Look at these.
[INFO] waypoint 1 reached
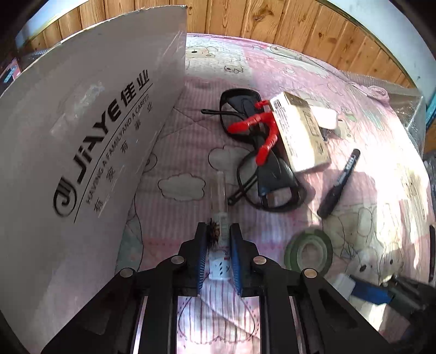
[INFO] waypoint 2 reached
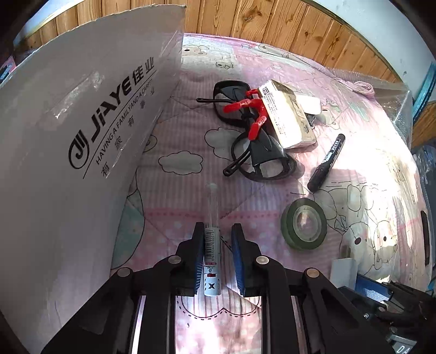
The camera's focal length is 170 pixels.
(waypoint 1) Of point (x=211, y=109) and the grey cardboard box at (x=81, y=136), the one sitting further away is point (x=211, y=109).
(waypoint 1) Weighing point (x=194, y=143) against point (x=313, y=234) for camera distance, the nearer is point (x=313, y=234).
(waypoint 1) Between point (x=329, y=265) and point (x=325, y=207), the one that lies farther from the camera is point (x=325, y=207).
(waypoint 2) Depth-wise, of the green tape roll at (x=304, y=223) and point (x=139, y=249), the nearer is point (x=139, y=249).
